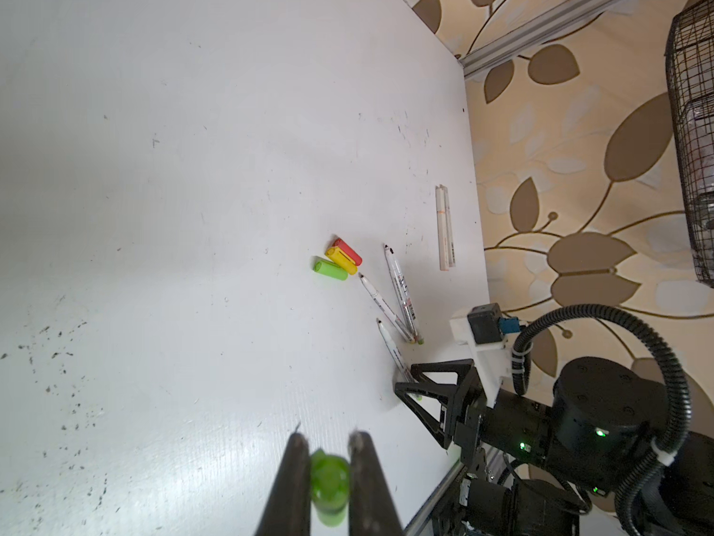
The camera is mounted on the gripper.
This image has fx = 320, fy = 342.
distance camera the lime green cap near (330, 478)
In inches, please. Number only.
Answer:
3.3
Which of these two is further from the camera: the spot at (43, 451), the spot at (119, 126)?
Answer:
spot at (119, 126)
What depth would a depth sensor at the camera report for the spot at (643, 178) in inches? Number only.
Answer:
24.6
